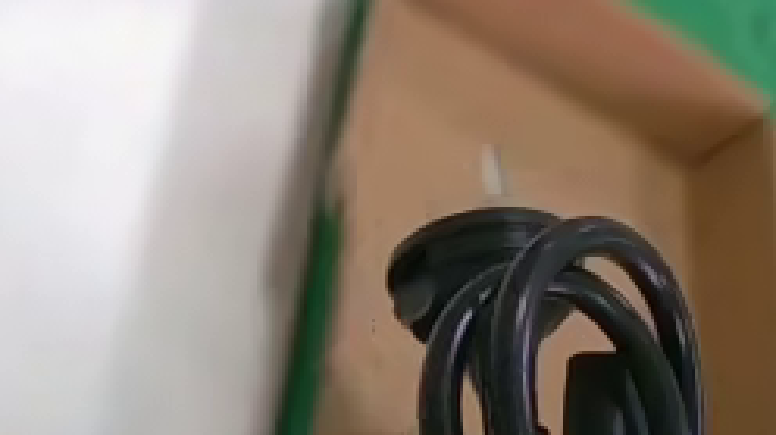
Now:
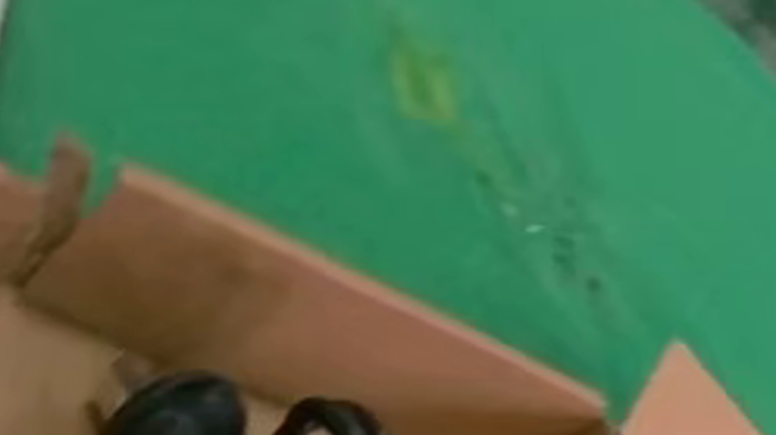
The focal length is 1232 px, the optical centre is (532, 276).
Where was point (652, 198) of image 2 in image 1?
out of view
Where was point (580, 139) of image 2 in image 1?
out of view
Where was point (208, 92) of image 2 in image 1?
out of view
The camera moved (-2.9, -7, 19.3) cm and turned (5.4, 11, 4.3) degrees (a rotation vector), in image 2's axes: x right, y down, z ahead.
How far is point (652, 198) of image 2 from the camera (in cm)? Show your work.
Same point in image 1: out of view, so can't triangulate
Depth ≈ 64.9 cm
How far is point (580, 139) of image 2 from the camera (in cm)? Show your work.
Same point in image 1: out of view, so can't triangulate
Depth ≈ 62.7 cm
